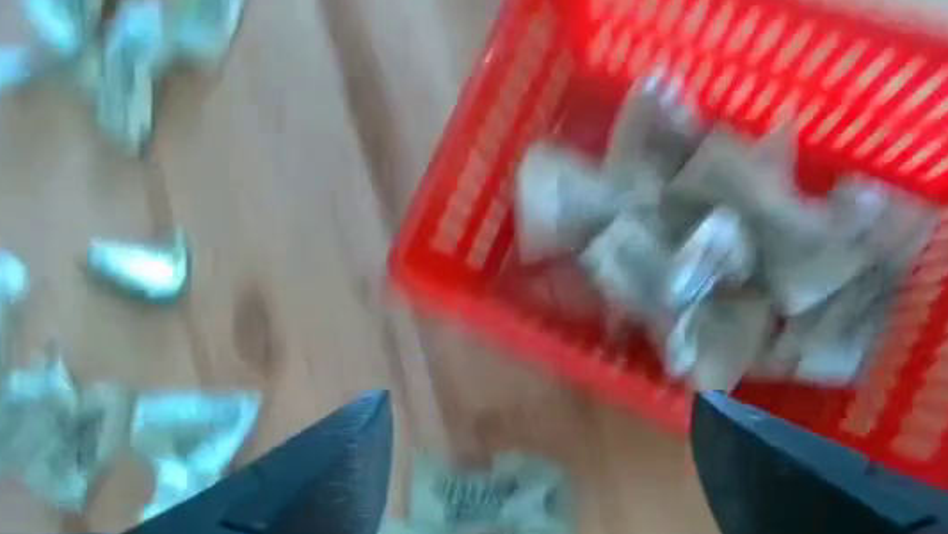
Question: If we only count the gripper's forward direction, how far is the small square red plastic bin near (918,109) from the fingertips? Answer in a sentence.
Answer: The approach depth from the fingertips to the small square red plastic bin near (918,109) is about 70 millimetres.

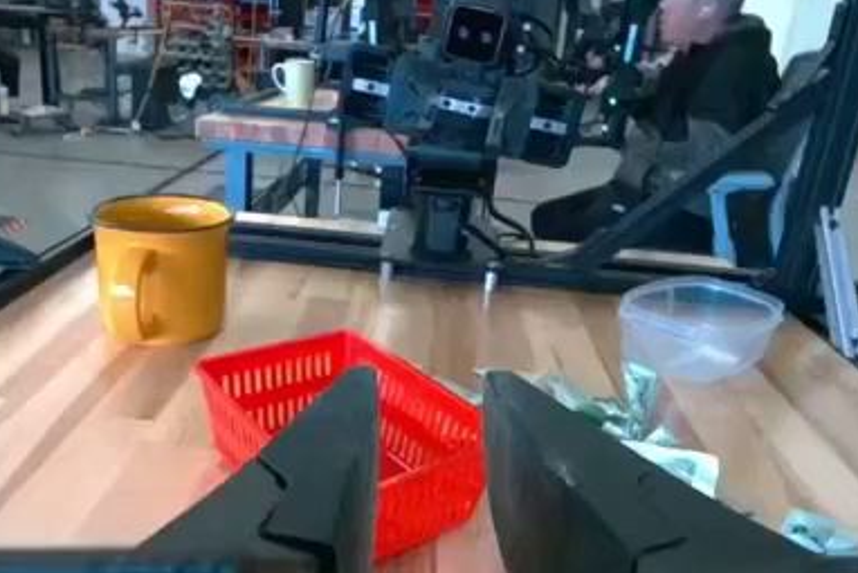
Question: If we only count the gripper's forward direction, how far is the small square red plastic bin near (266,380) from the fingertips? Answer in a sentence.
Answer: The approach depth from the fingertips to the small square red plastic bin near (266,380) is about 301 millimetres.

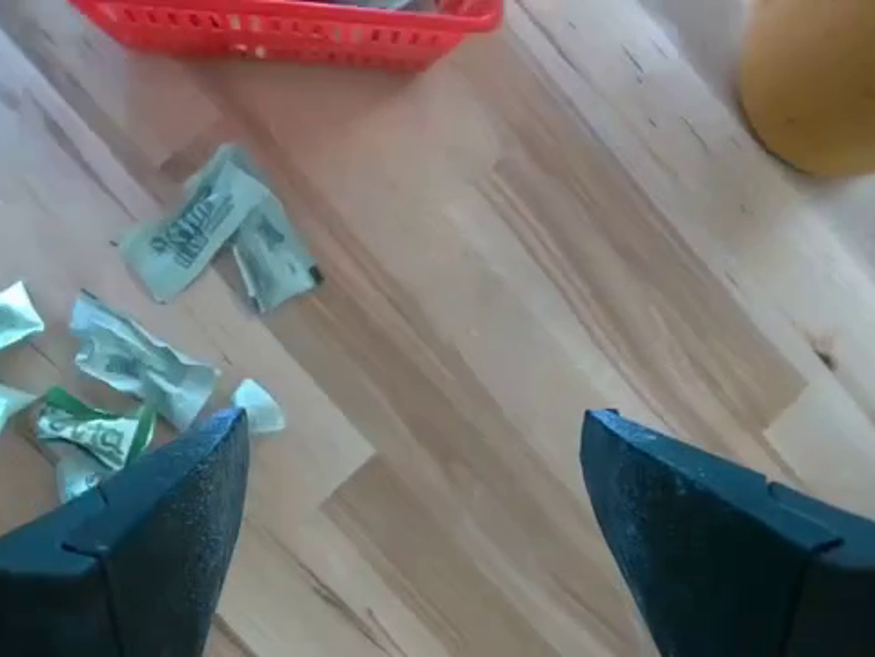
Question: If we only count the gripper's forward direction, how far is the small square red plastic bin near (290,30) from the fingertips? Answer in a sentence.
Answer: The approach depth from the fingertips to the small square red plastic bin near (290,30) is about 134 millimetres.

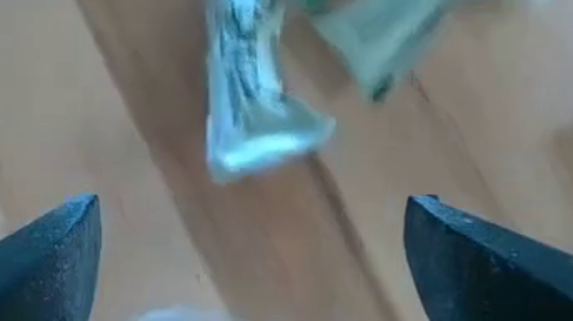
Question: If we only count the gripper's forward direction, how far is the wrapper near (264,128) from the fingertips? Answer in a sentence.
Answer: The approach depth from the fingertips to the wrapper near (264,128) is about 31 millimetres.

